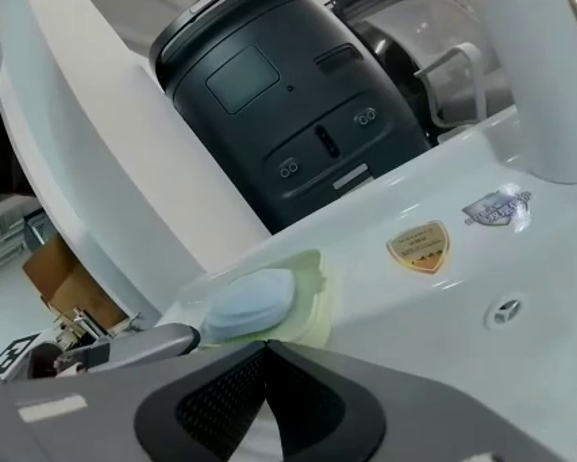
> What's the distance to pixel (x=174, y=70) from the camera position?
approximately 413 mm
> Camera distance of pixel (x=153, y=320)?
approximately 423 mm
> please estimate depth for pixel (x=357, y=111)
approximately 442 mm
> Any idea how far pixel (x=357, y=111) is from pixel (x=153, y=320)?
approximately 713 mm
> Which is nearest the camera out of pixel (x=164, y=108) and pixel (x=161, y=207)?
pixel (x=161, y=207)
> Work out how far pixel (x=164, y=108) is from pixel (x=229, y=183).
approximately 223 mm
